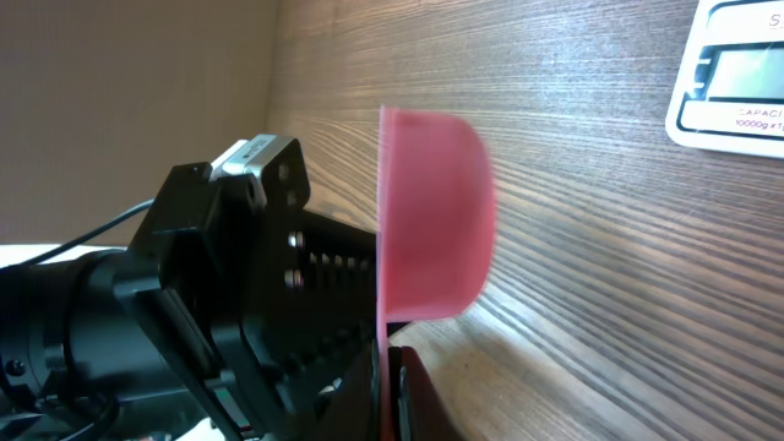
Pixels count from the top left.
Compared with the jaws, the scale at <725, 115> is off to the right.
Horizontally, the scoop at <436, 200> is offset from the gripper to the right.
Depth-wise, along the approach, the scoop at <436, 200> lies in front of the fingers by 3.5 cm.
